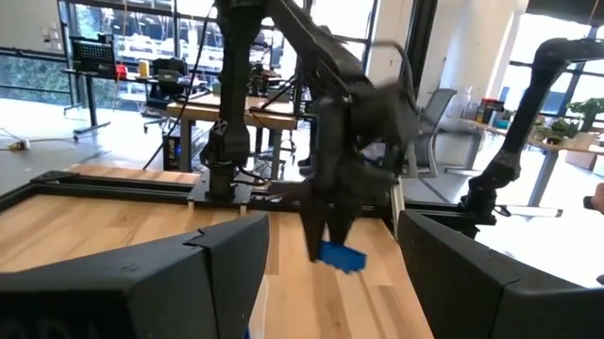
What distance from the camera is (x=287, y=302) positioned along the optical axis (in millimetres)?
420

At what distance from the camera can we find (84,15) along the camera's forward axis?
3783mm

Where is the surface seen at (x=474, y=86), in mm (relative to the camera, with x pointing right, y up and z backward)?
(2233, 1144, -4009)

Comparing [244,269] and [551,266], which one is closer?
[244,269]

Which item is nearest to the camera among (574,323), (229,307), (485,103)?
(574,323)

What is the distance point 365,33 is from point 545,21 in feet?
8.003

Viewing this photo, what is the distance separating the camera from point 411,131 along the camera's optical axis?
0.372m

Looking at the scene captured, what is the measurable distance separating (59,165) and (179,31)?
2211 mm

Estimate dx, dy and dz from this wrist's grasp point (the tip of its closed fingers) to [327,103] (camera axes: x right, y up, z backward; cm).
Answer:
(1.8, 10.7, -27.9)

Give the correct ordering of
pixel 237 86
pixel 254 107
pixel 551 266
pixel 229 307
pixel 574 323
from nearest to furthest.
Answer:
pixel 574 323
pixel 229 307
pixel 237 86
pixel 254 107
pixel 551 266

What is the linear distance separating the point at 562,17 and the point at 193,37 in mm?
5079

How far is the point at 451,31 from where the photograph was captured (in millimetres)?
4116

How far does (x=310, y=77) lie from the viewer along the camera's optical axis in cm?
41.2

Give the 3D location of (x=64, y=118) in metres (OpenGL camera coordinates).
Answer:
(-3.179, 0.719, -3.994)

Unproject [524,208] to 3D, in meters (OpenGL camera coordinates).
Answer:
(2.413, -0.398, -3.335)

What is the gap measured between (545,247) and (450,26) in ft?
9.873

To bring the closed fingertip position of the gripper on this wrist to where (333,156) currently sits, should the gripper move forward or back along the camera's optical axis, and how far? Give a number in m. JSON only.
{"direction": "forward", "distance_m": 0.275}

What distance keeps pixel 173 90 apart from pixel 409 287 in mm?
3760

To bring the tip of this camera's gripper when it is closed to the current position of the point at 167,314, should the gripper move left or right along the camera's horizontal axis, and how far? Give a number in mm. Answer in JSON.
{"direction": "left", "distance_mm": 32}

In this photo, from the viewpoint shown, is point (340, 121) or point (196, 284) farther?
point (340, 121)

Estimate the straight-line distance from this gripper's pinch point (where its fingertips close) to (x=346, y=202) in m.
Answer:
0.285

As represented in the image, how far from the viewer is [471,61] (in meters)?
4.018

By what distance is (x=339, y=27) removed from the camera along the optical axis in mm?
4350

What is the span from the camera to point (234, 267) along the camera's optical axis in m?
0.074

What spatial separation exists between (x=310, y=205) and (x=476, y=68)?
4471mm

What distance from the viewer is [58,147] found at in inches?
124.47

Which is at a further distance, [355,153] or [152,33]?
[152,33]
